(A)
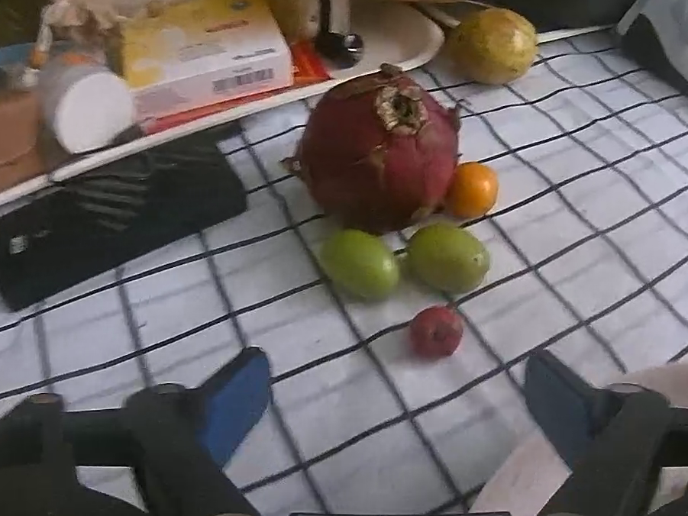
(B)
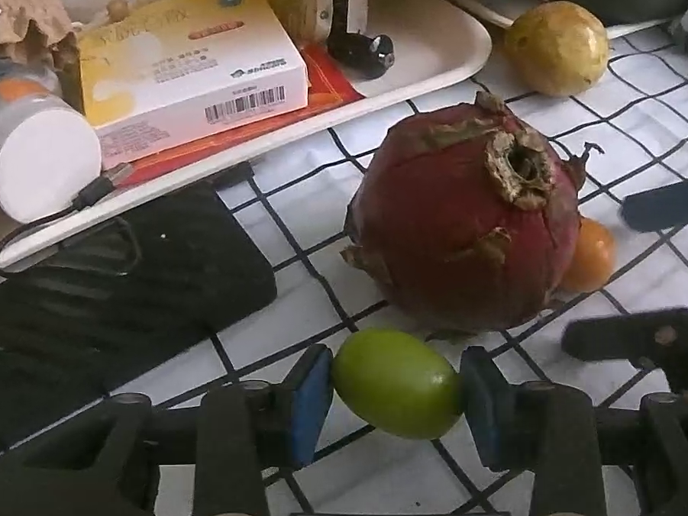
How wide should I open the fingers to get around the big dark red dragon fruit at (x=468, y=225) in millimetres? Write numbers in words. seventy-one millimetres
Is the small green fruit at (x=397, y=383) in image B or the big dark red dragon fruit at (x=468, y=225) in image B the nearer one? the small green fruit
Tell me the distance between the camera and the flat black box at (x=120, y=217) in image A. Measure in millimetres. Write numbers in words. two hundred seventy-seven millimetres
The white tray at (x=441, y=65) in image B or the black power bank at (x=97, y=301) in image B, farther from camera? the white tray
